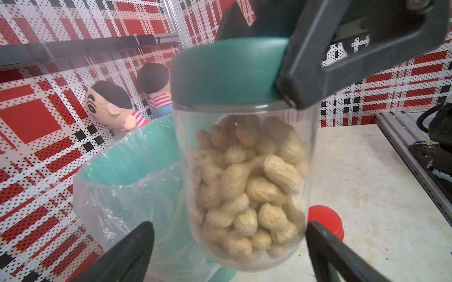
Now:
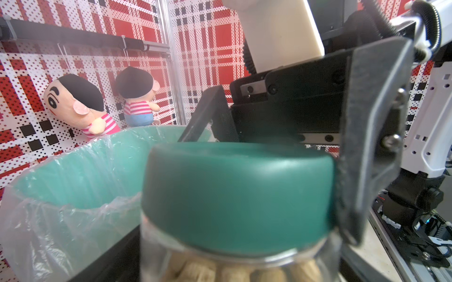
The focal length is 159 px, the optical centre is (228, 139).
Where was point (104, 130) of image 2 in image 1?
[136, 125]
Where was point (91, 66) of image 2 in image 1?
[114, 70]
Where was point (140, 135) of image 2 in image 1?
[165, 123]
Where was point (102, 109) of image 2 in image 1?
[130, 107]
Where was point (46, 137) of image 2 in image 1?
[95, 139]
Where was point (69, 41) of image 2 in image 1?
[93, 51]
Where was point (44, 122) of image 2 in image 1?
[90, 127]
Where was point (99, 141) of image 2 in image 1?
[132, 134]
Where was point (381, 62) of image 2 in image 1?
out of view
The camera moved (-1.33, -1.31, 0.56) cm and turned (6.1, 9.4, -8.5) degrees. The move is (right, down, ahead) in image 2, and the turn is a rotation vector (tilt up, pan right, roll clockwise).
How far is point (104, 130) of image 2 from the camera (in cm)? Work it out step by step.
Same point in image 1: (136, 125)
Lens distortion: small
Without the rotation = (136, 125) rotated by (-6.1, -9.4, 8.5) degrees = (101, 124)
Parallax in y = 124 − 130 = -6 px, too small to triangulate
Estimated depth ≈ 38.6 cm
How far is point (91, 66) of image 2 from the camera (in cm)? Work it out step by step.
Same point in image 1: (114, 70)
Lens distortion: small
Without the rotation = (114, 70) rotated by (-6.1, -9.4, 8.5) degrees = (88, 62)
Parallax in y = 62 − 66 = -4 px, too small to triangulate
Estimated depth ≈ 44.9 cm
